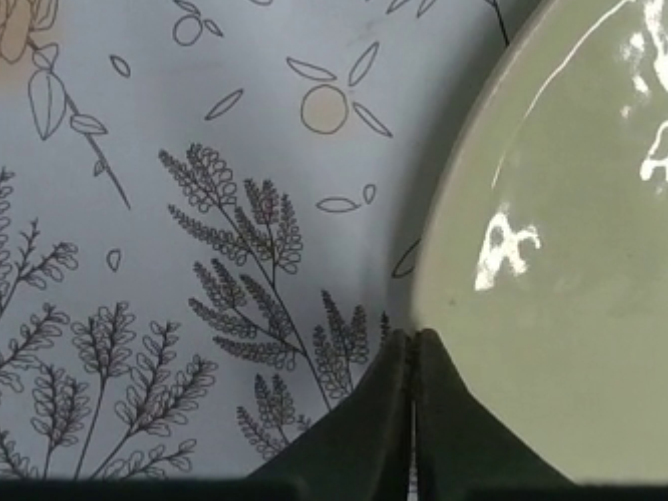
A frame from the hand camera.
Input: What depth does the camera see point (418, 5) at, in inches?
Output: about 5.8 in
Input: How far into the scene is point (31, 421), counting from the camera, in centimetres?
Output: about 16.0 cm
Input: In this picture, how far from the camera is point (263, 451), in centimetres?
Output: about 16.9 cm
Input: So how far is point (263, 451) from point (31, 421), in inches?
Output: about 1.8 in
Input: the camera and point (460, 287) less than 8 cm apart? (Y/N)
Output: N
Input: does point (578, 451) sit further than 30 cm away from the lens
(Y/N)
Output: N
